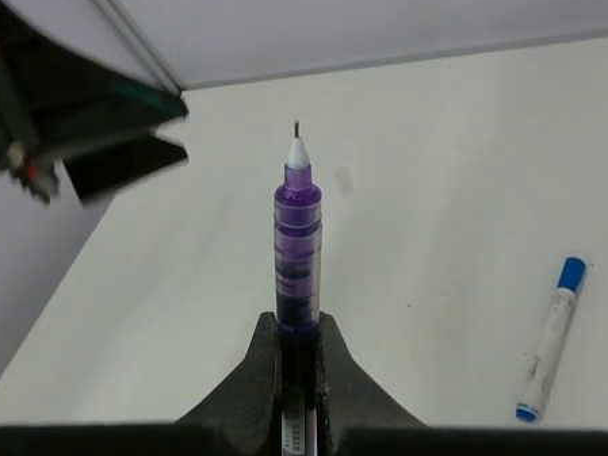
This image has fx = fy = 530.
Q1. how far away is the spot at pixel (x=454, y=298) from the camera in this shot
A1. Roughly 47.9 centimetres

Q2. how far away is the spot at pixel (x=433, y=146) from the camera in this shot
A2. Roughly 60.4 centimetres

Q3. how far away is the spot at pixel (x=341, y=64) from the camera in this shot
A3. Roughly 81.7 centimetres

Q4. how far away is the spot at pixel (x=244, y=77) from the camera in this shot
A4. Roughly 92.6 centimetres

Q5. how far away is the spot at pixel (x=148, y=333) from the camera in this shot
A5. Roughly 63.2 centimetres

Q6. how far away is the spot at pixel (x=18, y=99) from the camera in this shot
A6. Roughly 26.6 centimetres

